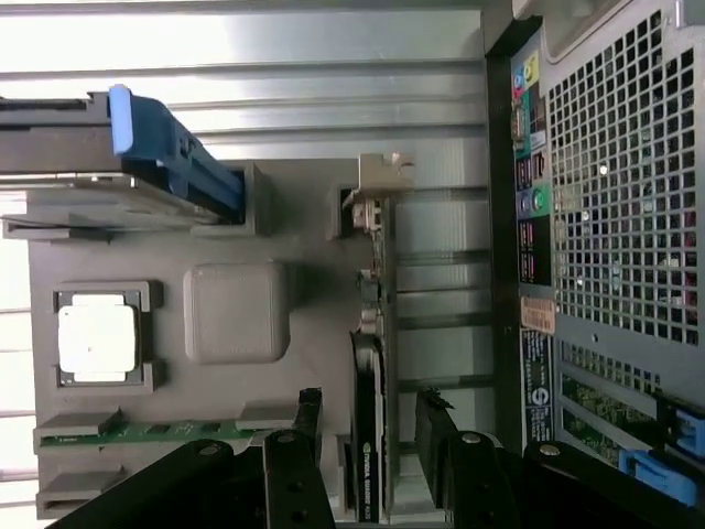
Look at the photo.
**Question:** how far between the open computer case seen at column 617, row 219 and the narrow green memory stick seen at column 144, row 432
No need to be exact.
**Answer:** 26 centimetres

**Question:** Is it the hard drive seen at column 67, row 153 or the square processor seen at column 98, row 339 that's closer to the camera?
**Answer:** the hard drive

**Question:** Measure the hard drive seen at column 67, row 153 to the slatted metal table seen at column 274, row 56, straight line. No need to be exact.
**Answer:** 19 centimetres

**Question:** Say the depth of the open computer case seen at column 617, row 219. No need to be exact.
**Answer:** 17 centimetres

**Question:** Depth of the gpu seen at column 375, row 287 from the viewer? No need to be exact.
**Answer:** 20 centimetres

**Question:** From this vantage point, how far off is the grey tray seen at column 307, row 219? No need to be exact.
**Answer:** 26 centimetres

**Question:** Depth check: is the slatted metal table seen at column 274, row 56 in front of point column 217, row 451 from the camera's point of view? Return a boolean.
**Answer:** false

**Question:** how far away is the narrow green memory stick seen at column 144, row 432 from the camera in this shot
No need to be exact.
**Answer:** 25 centimetres

